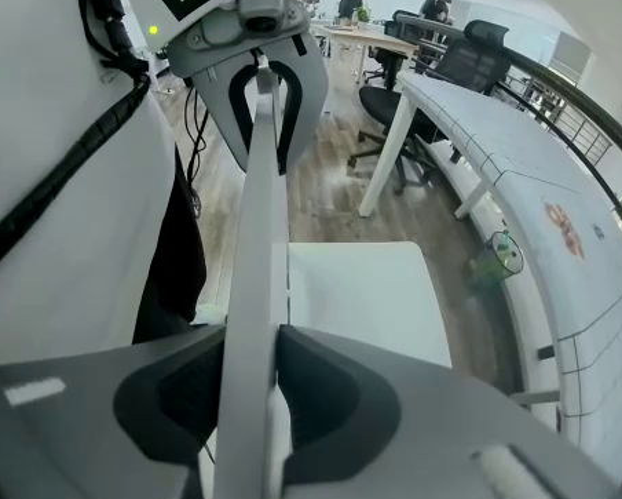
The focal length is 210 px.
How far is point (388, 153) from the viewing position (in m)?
0.847

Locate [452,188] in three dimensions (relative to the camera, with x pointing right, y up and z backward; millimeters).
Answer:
(1103, 437, -1475)

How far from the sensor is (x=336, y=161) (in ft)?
4.789

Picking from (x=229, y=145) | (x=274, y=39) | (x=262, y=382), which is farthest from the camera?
(x=229, y=145)

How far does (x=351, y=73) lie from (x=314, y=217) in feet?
10.077

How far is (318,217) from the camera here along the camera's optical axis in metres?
1.192

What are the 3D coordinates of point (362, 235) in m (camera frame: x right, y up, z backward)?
(0.287, 0.077, -1.168)

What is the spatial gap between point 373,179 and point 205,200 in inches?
38.79

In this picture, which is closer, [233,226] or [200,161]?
[233,226]

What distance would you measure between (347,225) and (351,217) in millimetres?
69

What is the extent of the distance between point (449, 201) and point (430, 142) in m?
0.516

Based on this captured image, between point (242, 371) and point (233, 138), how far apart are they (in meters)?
0.166

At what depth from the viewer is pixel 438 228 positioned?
1264 mm

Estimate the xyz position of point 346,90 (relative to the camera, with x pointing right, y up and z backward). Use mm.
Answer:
(546, 2023, -2288)

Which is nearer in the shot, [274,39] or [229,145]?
[274,39]

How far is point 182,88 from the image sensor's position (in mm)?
2103

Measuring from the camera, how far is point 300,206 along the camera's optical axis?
121.6 centimetres

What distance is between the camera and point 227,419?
0.065 metres

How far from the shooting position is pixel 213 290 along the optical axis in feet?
2.990

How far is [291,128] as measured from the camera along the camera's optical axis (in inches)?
6.11

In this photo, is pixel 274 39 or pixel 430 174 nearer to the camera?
pixel 274 39

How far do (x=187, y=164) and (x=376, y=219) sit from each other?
54.92 inches

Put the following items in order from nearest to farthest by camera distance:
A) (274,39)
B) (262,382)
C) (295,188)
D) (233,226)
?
(262,382) → (274,39) → (233,226) → (295,188)
